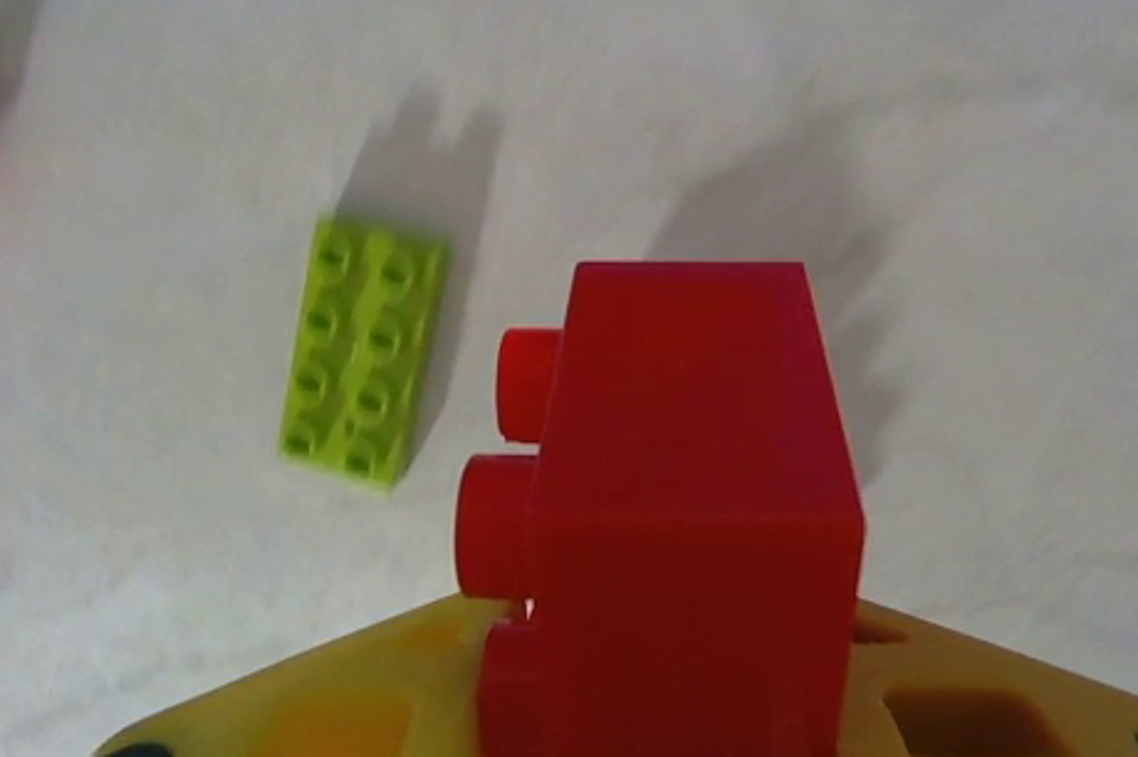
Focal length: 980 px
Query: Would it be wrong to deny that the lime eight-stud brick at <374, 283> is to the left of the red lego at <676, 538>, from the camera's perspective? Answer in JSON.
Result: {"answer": "yes"}
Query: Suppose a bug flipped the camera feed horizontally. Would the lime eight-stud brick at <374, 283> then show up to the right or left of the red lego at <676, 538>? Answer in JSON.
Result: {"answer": "right"}
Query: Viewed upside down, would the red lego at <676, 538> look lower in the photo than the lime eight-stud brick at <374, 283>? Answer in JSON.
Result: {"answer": "no"}
